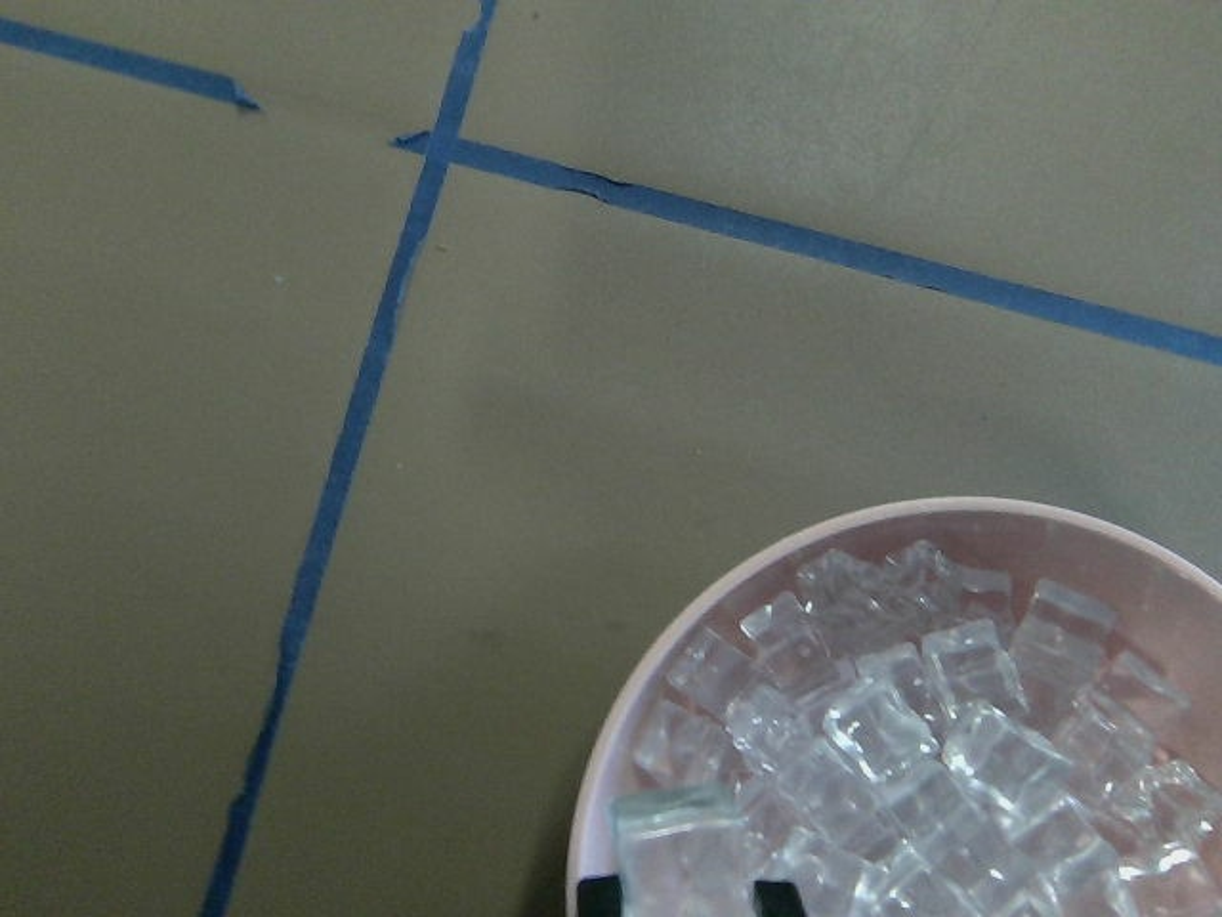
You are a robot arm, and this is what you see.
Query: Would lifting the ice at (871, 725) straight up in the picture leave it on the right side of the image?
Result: yes
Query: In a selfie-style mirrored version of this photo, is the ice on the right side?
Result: no
